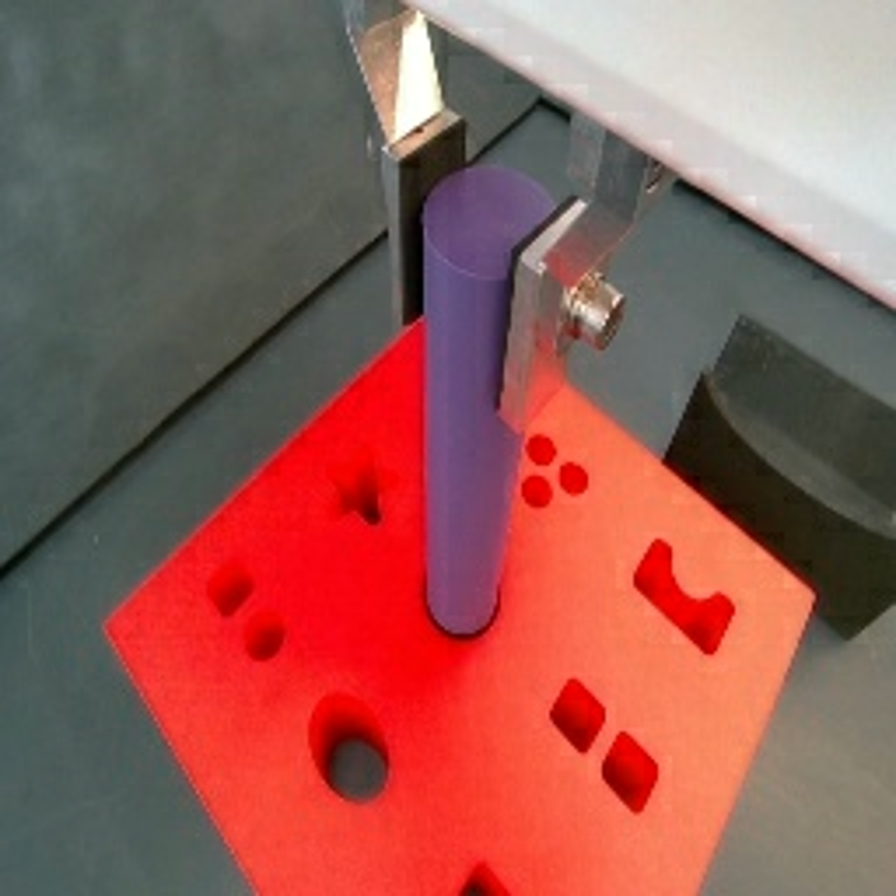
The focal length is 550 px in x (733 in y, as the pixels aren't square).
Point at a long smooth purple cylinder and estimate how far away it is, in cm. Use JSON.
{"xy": [474, 222], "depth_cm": 13.0}
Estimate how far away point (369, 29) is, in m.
0.12
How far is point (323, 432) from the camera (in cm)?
28.7
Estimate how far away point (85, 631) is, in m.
0.29
